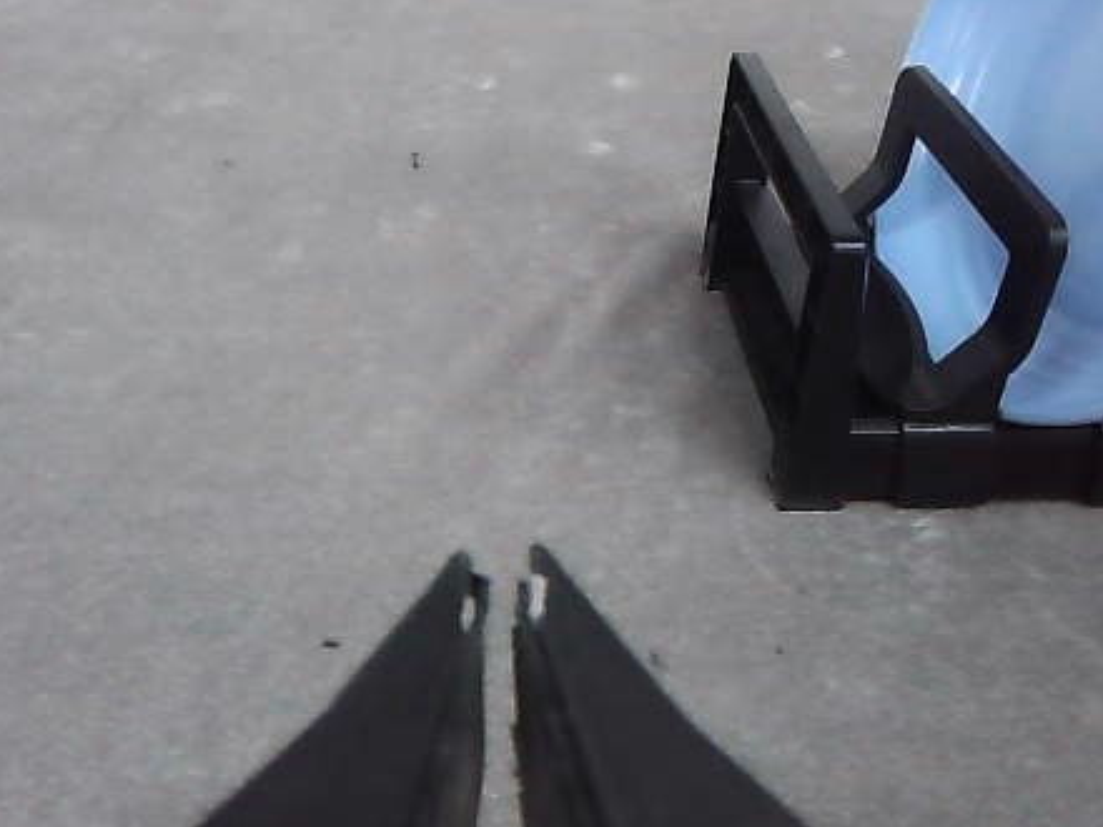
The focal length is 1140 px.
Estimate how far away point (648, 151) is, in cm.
48.2
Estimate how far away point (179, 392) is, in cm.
33.7
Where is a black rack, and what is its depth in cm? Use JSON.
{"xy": [878, 419], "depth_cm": 29.4}
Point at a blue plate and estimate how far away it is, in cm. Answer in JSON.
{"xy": [1096, 23], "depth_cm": 34.1}
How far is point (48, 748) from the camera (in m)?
0.24
